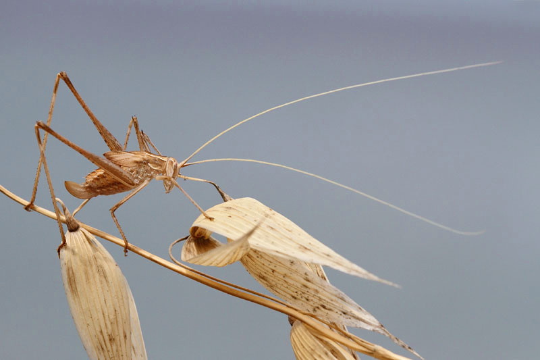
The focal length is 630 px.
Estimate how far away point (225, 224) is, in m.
0.06
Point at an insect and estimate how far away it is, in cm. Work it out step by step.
Pixel: (163, 166)
Edges: (38, 166), (497, 61)
Size in pixels = sqrt((497 - 38)^2 + (166 - 61)^2) = 471 px
Physical size ≈ 5.8 cm
Depth = focal length * physical size / size in pixels = 630 * 5.8 / 471 = 7.8 cm
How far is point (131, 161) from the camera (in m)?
0.08
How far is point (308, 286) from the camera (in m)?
0.07
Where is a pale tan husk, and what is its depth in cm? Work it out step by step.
Pixel: (281, 261)
Edges: (200, 216), (414, 352)
Size in pixels = sqrt((414 - 200)^2 + (352 - 216)^2) = 254 px
Physical size ≈ 2.7 cm
Depth = focal length * physical size / size in pixels = 630 * 2.7 / 254 = 6.7 cm
